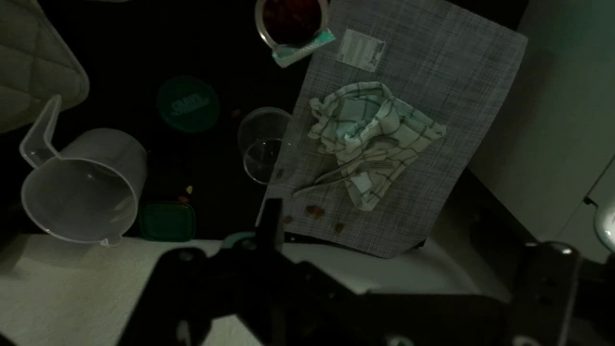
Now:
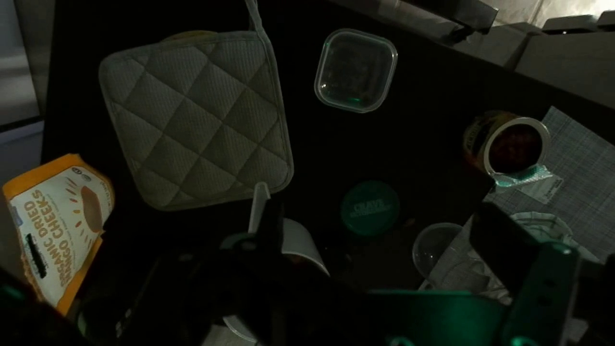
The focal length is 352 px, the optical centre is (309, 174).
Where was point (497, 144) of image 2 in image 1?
[275, 11]
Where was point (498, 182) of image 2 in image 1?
[276, 55]
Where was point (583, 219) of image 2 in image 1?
[418, 82]
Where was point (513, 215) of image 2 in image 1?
[341, 89]
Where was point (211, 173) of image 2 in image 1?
[0, 94]
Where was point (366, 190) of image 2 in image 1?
[176, 87]
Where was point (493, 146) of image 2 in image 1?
[270, 13]
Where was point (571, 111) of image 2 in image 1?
out of view
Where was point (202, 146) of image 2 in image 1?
out of view
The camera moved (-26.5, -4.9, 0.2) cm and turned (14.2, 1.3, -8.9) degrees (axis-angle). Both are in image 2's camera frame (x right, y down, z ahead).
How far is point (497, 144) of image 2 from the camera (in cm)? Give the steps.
Match in image 1: (275, 11)
Lens distortion: small
Without the rotation = (275, 11) rotated by (-14.2, -1.3, 8.9) degrees = (287, 104)
Disparity in x = 287 − 497 = -210 px
Pixels from centre = 287 − 309 = -22 px
Depth = (focal length × move right − pixels from centre × move ahead) / disparity = (352 × (-26.5) − (-22) × 0.2) / (-210) = (-9328 − (-4.4)) / (-210) = -9323.6 / (-210) = 44.4 cm
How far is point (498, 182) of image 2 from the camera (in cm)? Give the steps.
Match in image 1: (276, 55)
Lens distortion: small
Without the rotation = (276, 55) rotated by (-14.2, -1.3, 8.9) degrees = (281, 142)
Disparity in x = 281 − 498 = -217 px
Pixels from centre = 281 − 309 = -28 px
Depth = (focal length × move right − pixels from centre × move ahead) / disparity = (352 × (-26.5) − (-28) × 0.2) / (-217) = (-9328 − (-5.6)) / (-217) = -9322.4 / (-217) = 43.0 cm
